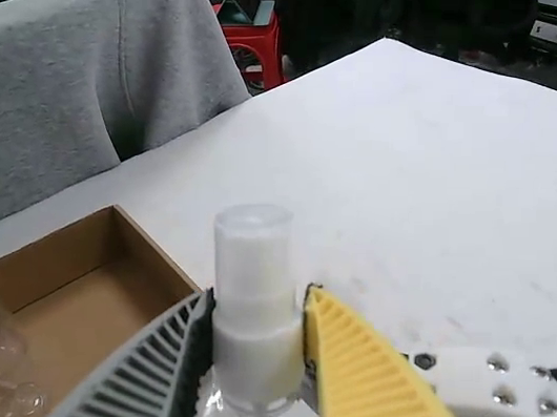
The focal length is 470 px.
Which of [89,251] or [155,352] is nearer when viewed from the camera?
[155,352]

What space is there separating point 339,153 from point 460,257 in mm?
179

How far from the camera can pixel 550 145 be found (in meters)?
0.522

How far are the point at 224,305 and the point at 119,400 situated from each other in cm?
3.6

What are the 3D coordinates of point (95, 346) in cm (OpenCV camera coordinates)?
(-14.5, 10.9, 37.0)

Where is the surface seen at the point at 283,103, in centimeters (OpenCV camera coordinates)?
(0.6, -13.6, 61.7)

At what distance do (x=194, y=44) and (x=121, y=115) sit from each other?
119mm

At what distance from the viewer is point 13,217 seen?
0.491 m

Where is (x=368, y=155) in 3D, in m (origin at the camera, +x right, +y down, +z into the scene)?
(0.099, -0.058, 0.531)

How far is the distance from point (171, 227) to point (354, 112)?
0.279 m

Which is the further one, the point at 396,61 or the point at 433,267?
the point at 396,61

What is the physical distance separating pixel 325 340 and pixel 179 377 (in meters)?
0.034

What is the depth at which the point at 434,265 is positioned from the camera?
1.358 ft

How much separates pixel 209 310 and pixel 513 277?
1.151 ft

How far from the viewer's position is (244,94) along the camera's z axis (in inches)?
24.60

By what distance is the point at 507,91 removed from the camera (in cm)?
60.2

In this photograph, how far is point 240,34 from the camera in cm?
159.0

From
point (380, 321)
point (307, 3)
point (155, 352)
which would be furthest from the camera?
point (307, 3)

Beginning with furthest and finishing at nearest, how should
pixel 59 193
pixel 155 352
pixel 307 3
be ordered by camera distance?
1. pixel 307 3
2. pixel 59 193
3. pixel 155 352

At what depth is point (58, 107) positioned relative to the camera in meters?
0.478

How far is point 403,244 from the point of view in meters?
0.432

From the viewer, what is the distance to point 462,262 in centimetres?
41.6
